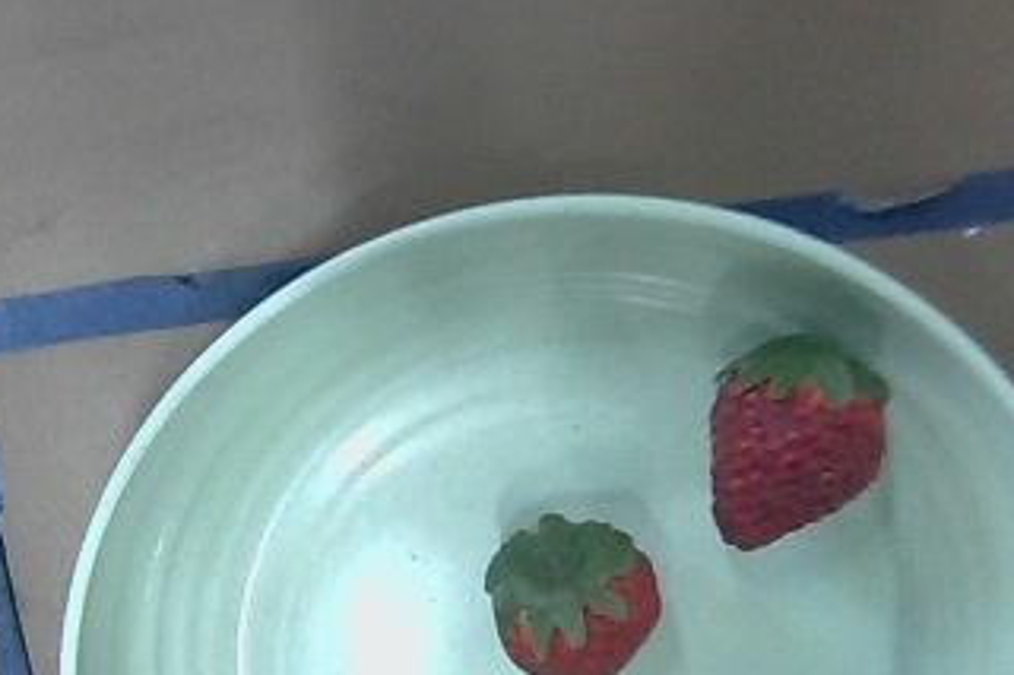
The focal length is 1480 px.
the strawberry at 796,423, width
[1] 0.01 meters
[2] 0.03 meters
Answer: [2]
